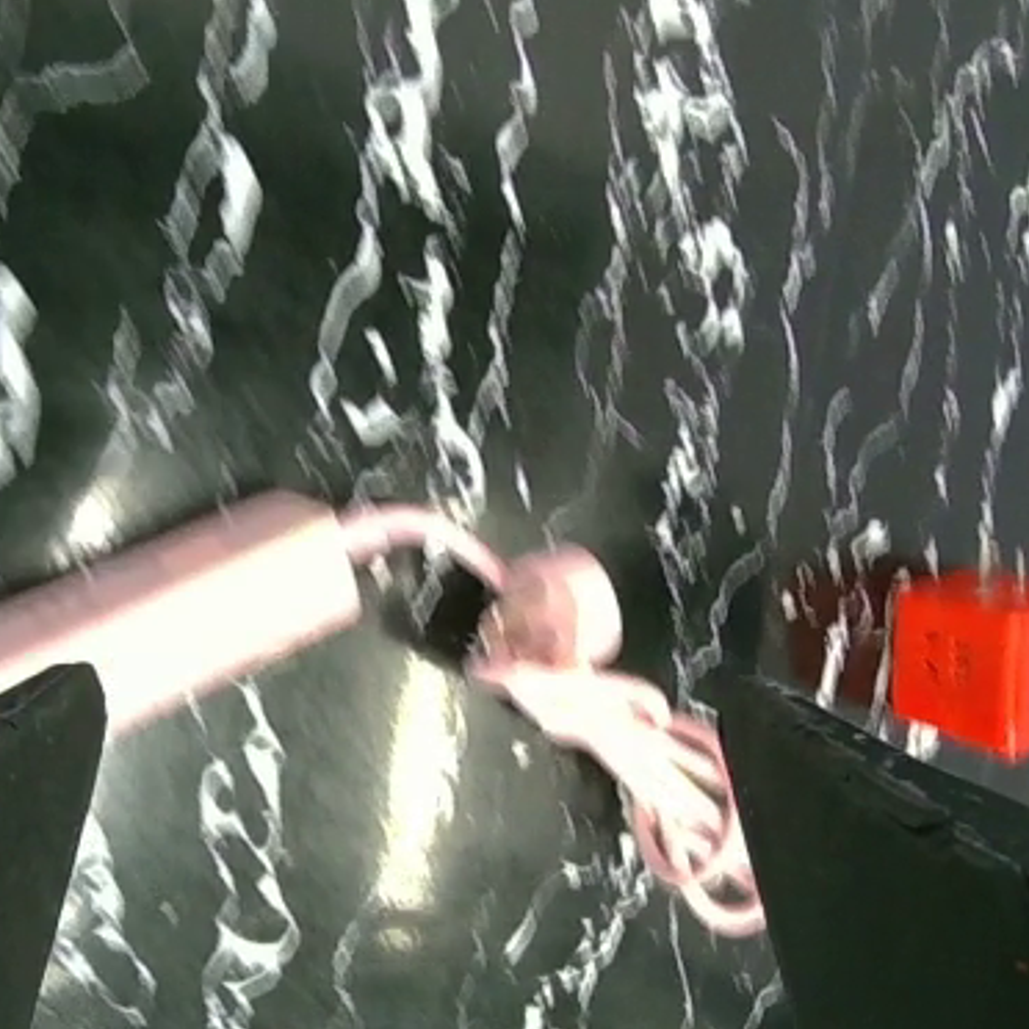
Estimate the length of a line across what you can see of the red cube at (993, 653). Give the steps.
Physical size ~ 7.4 cm
Edges: (982, 747), (1002, 577)
Size in pixels = sqrt((1002 - 982)**2 + (747 - 577)**2) = 171 px
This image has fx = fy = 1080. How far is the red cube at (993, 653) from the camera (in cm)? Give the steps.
Distance from the camera = focal length * physical size / size in pixels = 1080 * 7.4 / 171 = 46.7 cm
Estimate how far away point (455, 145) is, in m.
0.34
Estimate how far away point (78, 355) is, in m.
0.29
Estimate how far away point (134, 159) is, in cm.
28.9
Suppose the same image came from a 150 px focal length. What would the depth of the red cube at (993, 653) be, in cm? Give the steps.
Distance from the camera = focal length * physical size / size in pixels = 150 * 7.4 / 171 = 6.5 cm
